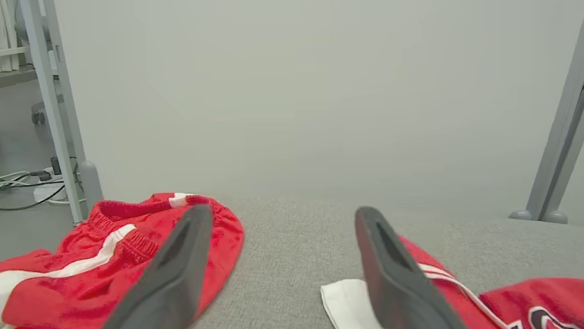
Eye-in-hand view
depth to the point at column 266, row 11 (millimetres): 677
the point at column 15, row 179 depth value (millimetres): 1244
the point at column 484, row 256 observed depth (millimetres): 347
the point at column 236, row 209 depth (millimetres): 450
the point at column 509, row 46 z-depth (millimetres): 613
